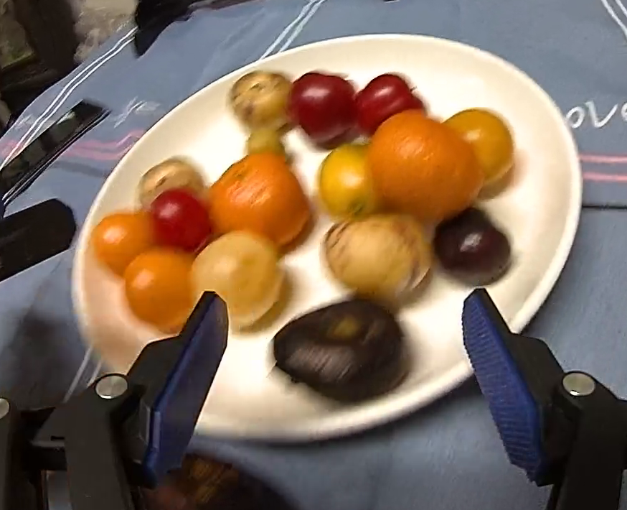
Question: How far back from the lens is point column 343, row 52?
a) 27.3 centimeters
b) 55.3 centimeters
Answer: a

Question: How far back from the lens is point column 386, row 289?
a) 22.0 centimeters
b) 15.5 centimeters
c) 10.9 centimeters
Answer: b

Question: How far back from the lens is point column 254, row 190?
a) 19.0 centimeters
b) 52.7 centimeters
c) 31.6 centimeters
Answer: a

